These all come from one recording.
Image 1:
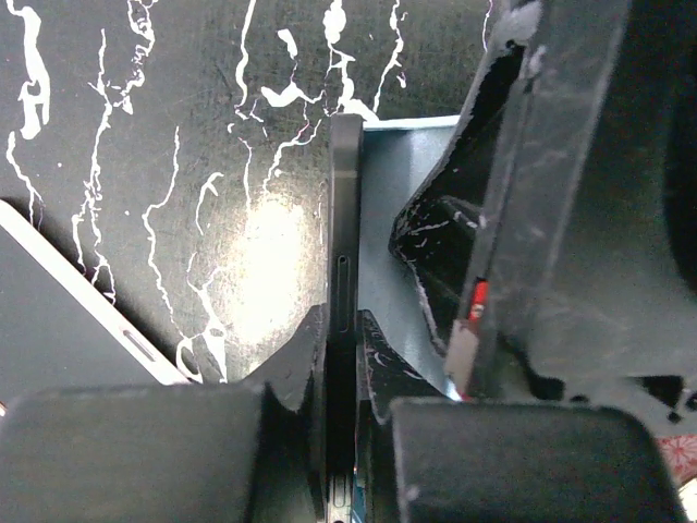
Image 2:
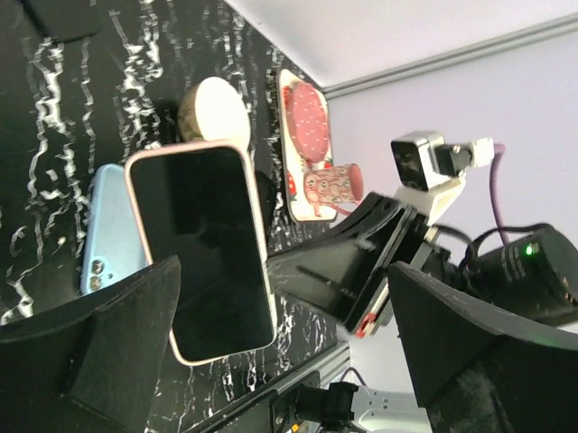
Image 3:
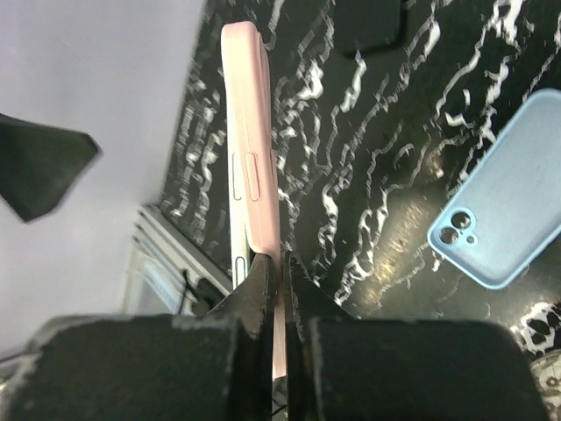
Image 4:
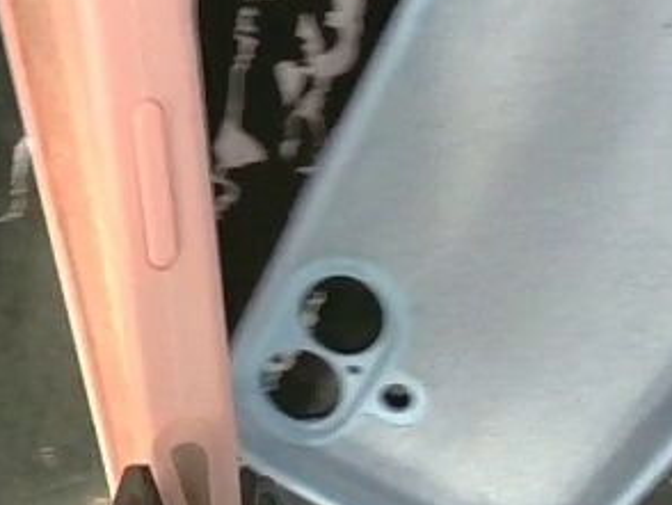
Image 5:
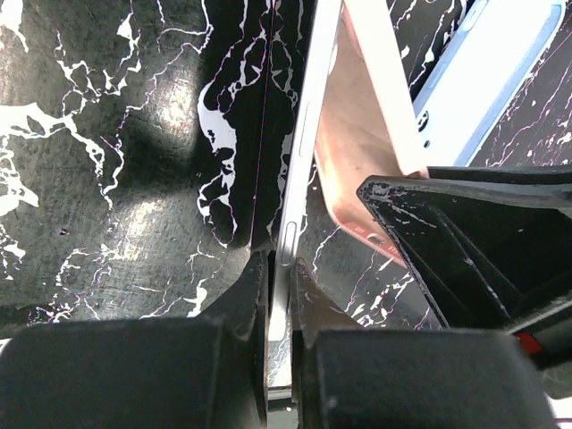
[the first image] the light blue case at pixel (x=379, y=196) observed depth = 6.8 in.
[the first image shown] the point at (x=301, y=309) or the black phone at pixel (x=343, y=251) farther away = The point at (x=301, y=309).
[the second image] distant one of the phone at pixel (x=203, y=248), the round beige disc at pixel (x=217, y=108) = The round beige disc.
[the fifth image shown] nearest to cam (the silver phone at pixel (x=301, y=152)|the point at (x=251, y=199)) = The silver phone at pixel (x=301, y=152).
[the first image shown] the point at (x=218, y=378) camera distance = 7.8 in.
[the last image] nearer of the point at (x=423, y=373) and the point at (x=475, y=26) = The point at (x=423, y=373).
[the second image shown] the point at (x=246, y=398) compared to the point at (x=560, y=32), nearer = The point at (x=246, y=398).
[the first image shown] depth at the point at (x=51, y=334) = 7.4 in.
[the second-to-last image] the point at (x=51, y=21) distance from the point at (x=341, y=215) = 2.3 in.
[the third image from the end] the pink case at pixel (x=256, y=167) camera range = 4.8 in.
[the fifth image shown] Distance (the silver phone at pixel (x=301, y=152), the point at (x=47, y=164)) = 4.3 in.
